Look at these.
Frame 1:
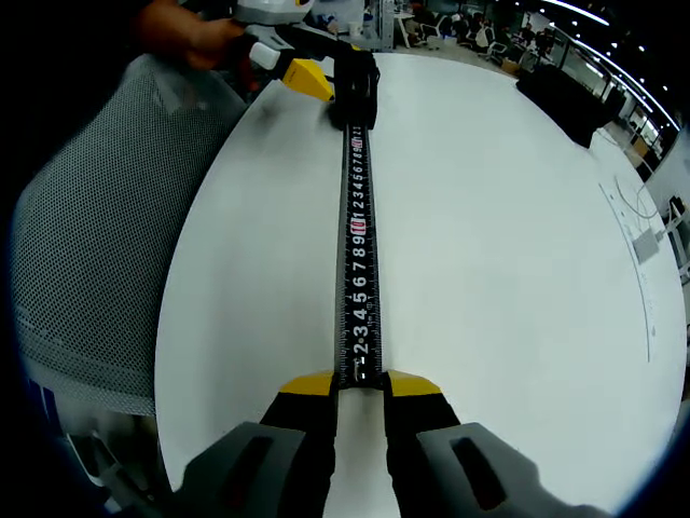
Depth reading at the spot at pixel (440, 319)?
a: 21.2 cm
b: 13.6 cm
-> b
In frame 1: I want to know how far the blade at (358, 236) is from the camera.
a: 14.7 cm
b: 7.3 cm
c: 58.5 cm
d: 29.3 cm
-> a
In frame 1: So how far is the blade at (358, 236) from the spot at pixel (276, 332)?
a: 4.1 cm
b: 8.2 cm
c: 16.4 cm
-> b
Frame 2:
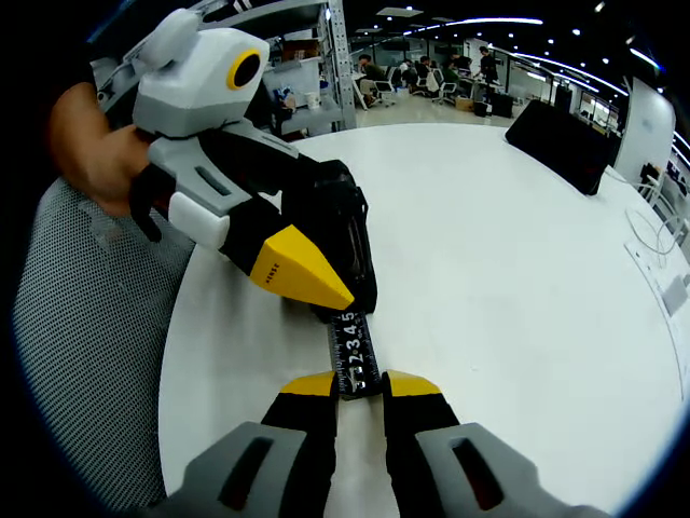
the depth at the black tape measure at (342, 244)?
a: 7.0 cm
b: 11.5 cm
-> b
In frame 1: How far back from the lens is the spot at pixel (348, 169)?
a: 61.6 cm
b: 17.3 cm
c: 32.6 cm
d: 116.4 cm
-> b
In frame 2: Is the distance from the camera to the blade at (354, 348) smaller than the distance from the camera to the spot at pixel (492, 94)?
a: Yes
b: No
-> a
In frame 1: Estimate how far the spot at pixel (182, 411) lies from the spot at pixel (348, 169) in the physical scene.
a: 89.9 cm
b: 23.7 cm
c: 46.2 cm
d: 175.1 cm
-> b
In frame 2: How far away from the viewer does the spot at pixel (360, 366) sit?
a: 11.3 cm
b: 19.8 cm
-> a
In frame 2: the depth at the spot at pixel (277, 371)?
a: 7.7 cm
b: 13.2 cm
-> b
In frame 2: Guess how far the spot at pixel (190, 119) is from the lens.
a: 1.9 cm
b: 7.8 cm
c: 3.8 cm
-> b
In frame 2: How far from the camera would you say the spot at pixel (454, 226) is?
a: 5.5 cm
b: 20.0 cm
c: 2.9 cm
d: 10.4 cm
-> b
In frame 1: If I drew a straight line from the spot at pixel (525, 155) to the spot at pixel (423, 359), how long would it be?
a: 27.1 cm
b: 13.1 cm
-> a
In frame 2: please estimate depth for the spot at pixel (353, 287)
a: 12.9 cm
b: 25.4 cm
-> a
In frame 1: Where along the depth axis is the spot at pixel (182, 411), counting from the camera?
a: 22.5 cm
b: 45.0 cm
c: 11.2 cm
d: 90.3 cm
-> c
